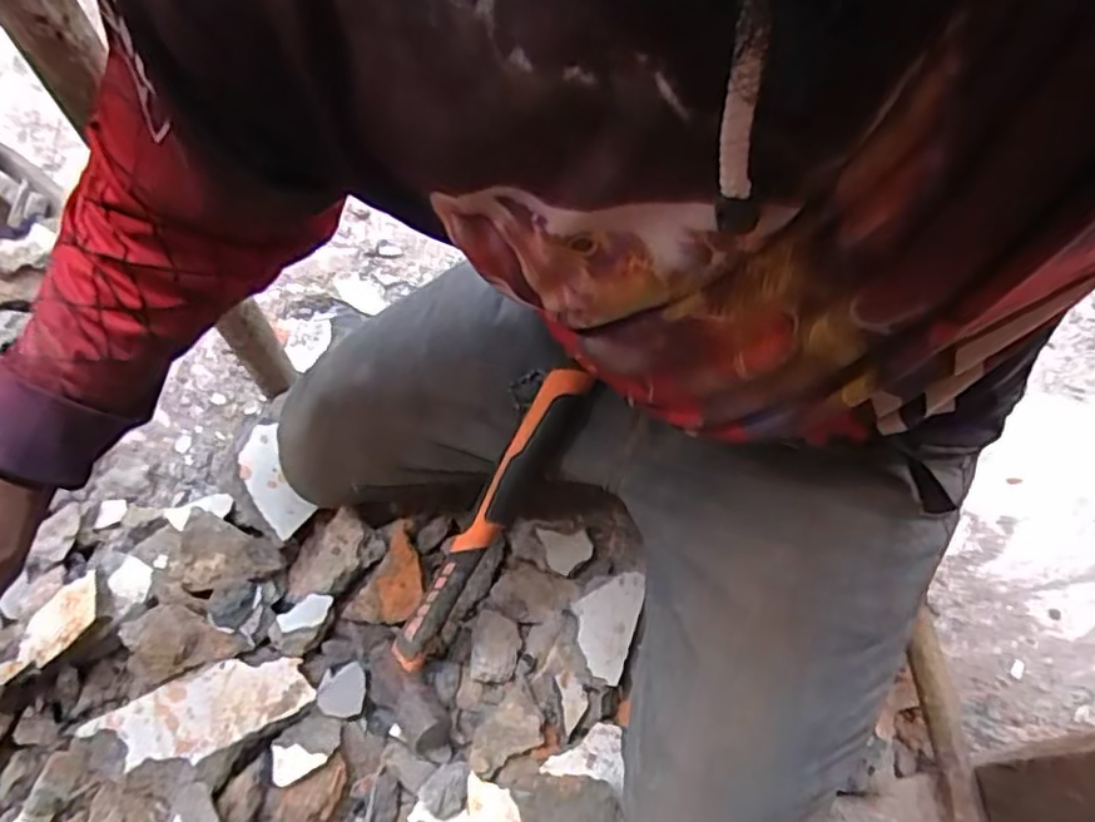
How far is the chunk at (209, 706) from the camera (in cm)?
61.7
